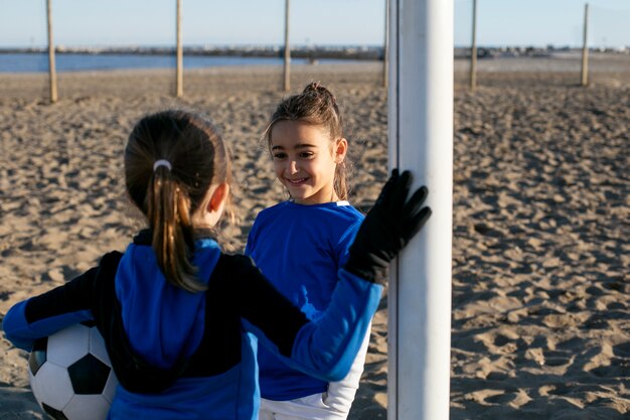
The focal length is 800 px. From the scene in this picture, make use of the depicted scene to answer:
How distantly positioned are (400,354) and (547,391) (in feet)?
6.48

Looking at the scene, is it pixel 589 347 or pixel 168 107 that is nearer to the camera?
pixel 168 107

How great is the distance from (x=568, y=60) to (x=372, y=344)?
4151cm

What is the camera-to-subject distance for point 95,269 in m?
1.67

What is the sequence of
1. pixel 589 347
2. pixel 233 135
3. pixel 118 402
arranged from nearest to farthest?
1. pixel 118 402
2. pixel 589 347
3. pixel 233 135

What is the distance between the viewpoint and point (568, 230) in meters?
6.20

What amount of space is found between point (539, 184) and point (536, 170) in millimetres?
611

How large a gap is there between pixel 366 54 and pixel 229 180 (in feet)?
216

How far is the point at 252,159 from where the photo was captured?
8758 mm

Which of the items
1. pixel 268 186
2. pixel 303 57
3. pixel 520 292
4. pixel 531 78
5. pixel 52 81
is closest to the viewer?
pixel 520 292

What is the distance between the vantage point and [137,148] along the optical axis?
1.58m

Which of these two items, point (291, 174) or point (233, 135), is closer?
point (291, 174)

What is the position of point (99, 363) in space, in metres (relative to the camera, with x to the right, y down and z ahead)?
(-0.46, 0.33, 1.72)

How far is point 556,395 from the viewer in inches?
133

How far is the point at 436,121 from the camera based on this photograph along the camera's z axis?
1.62m

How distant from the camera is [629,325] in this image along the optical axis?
4211 mm

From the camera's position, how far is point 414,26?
1.59 m

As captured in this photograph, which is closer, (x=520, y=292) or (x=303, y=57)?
(x=520, y=292)

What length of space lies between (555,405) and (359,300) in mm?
2056

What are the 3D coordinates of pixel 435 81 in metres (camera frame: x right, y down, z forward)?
(0.24, -0.26, 1.61)

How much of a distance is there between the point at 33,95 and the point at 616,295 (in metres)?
14.6

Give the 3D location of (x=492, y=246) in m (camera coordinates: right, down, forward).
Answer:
(1.29, 0.26, 5.80)

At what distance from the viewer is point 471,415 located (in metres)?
3.19
